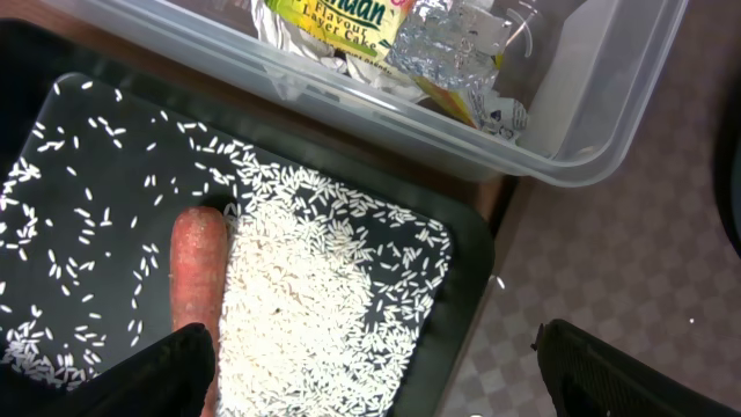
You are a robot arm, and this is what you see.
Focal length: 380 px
Hey, can you tell whether the gripper is left or right of the carrot in this picture?
right
Is the black tray at 39,56 left of the claw? (Y/N)
Y
Which direction in the image, down or up, should the carrot be moved toward the black tray at 39,56?
up
